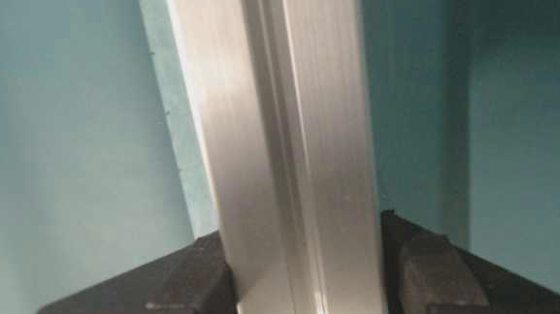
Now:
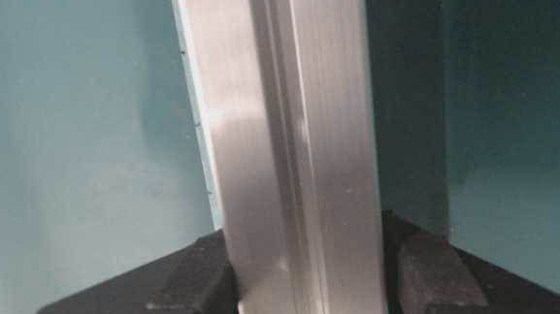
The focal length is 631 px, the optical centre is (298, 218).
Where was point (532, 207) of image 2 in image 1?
[448, 169]
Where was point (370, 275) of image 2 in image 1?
moved
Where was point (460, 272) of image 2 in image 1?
on the gripper
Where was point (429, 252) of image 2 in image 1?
on the gripper
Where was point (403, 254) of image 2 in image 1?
on the gripper
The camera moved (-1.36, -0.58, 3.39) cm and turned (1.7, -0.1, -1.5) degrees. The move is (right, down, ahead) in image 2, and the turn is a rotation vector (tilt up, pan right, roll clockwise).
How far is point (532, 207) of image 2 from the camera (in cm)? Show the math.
Match in image 1: (448, 169)
Lens distortion: small
Corrected for the turn = (448, 169) rotated by (-1.7, 0.1, 1.5) degrees = (450, 192)
Parallax in x = 450 - 532 = -82 px
Pixels from centre = 450 - 298 = 152 px
Depth = (focal length × move right - pixels from centre × move ahead) / parallax = (631 × (-1.36) - 152 × 3.39) / (-82) = (-858.16 - 515.28) / (-82) = -1373.44 / (-82) = 16.7 cm
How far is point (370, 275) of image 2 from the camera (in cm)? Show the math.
Match in image 1: it moved, so can't triangulate
Estimated depth ≈ 11.9 cm
